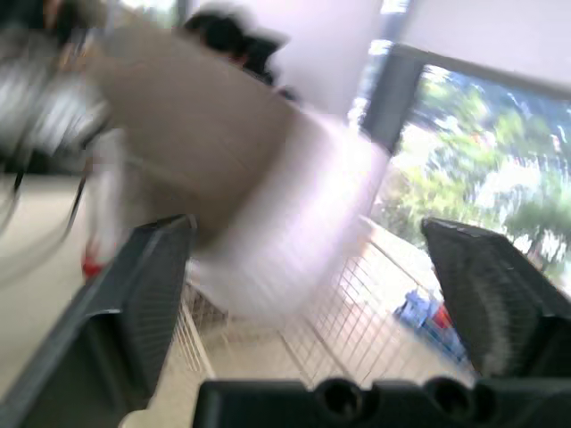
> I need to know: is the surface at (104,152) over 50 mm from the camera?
Yep.
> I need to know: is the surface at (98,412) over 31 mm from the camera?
Yep.
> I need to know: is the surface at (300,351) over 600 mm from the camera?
Nope.
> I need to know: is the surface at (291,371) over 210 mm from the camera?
Yep.
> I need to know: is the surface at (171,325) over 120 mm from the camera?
Nope.
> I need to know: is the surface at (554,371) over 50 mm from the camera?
Yep.
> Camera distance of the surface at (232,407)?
48 mm.
